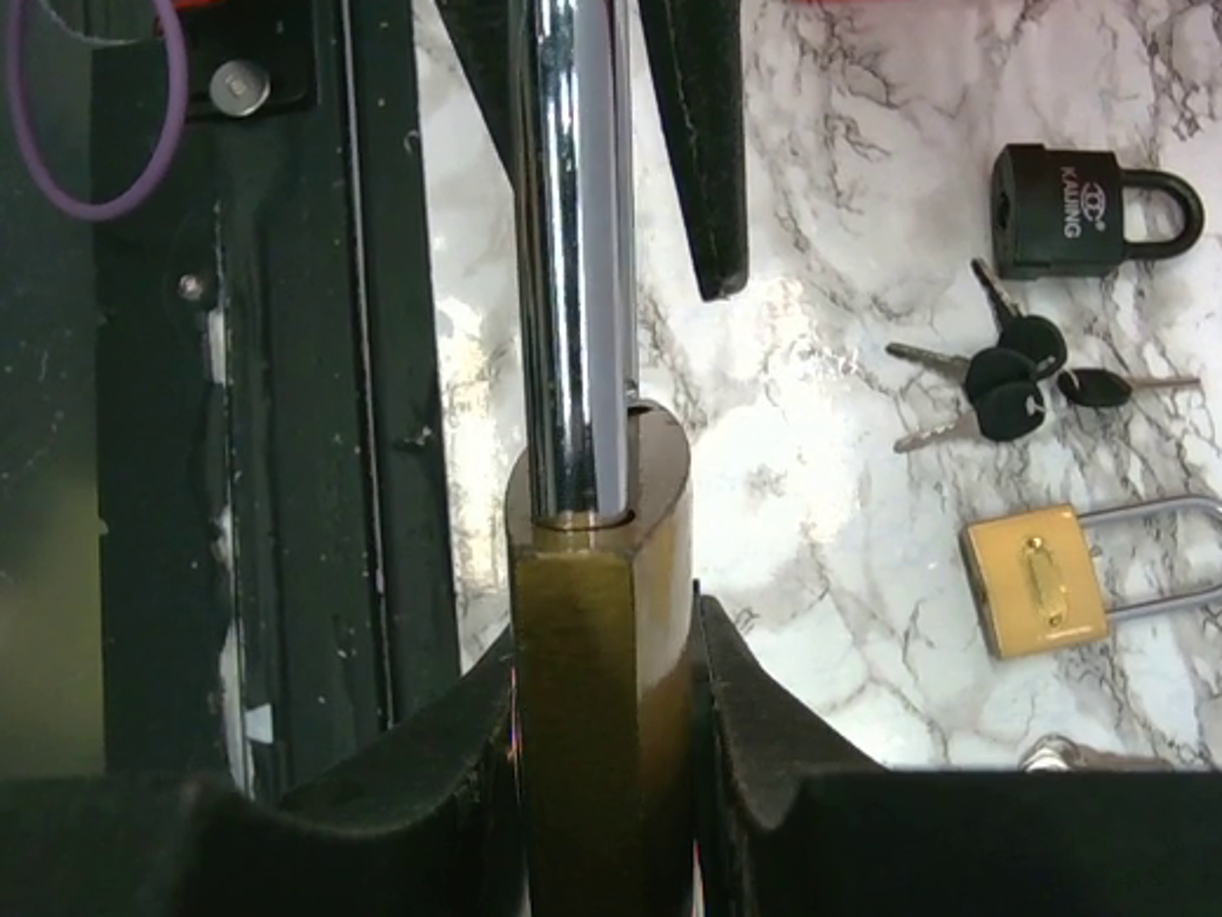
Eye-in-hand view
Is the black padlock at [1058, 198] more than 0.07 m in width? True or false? false
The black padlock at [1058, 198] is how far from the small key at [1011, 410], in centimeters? approximately 9.2 cm
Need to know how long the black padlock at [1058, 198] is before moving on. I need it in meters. approximately 0.090 m
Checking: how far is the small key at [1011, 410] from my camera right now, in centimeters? approximately 38.9 cm
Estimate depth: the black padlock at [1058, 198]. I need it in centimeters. approximately 38.8 cm
